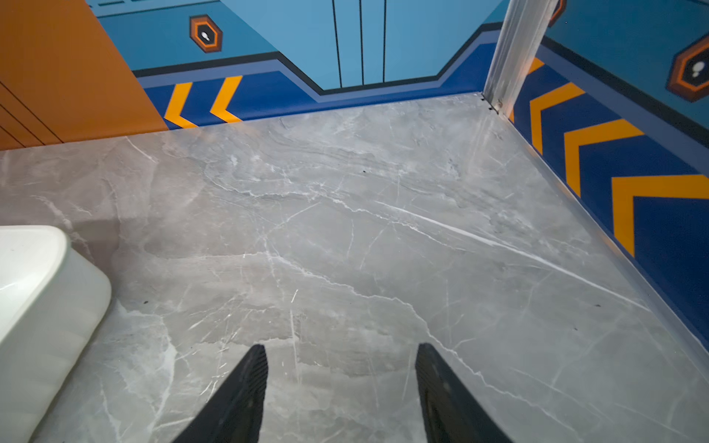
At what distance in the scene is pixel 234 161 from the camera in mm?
348

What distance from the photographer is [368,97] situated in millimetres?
438

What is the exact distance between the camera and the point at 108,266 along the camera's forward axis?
25.7 cm

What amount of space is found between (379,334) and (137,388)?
18.6cm

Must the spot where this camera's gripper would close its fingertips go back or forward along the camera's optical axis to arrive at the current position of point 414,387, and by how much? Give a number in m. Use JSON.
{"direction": "forward", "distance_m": 0.079}

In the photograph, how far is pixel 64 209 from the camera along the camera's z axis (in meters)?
0.318

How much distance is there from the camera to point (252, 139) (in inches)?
14.88

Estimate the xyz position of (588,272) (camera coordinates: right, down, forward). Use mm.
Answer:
(205, 46, 211)

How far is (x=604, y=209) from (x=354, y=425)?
0.349 metres

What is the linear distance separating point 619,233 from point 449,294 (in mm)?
230

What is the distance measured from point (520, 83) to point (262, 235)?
1.467 ft

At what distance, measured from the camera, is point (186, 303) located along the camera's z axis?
225 mm

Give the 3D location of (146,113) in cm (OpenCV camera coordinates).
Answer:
(-34.8, -16.6, 43.0)

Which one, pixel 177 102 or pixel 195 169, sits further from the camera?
pixel 177 102

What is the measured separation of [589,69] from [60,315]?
559 mm

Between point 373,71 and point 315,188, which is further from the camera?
point 373,71

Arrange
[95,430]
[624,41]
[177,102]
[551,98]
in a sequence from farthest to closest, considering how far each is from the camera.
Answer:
[177,102]
[551,98]
[624,41]
[95,430]

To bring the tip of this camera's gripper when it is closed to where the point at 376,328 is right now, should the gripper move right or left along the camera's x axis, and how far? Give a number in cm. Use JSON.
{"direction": "right", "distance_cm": 2.4}

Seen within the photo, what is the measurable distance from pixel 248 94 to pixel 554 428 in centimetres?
50.7

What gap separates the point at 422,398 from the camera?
0.293ft

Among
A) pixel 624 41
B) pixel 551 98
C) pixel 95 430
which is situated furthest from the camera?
pixel 551 98

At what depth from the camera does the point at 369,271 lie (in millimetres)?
229

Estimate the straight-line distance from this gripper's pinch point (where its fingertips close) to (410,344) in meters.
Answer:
0.115

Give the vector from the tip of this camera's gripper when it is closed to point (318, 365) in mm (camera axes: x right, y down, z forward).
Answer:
(-21, 55, 92)

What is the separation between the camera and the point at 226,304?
0.221 meters

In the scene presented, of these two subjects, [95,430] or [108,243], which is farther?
[108,243]

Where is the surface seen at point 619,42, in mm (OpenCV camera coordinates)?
(285, -170, 260)
